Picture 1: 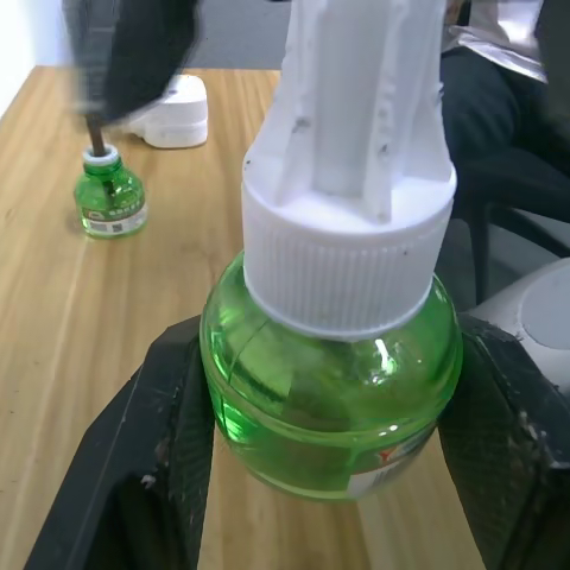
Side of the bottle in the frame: left.
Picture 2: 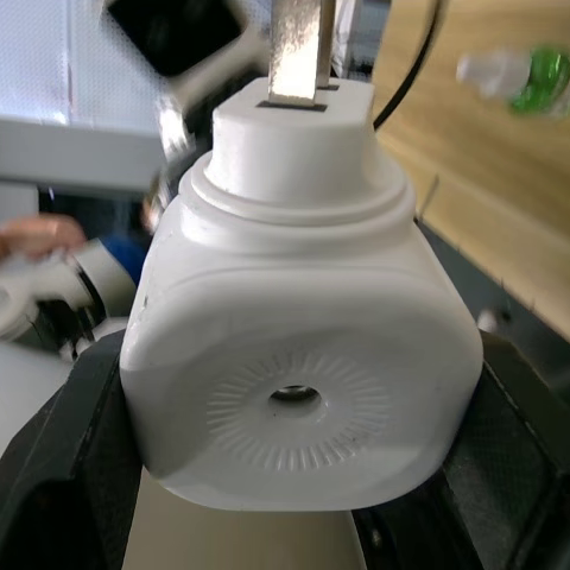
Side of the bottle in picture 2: right.
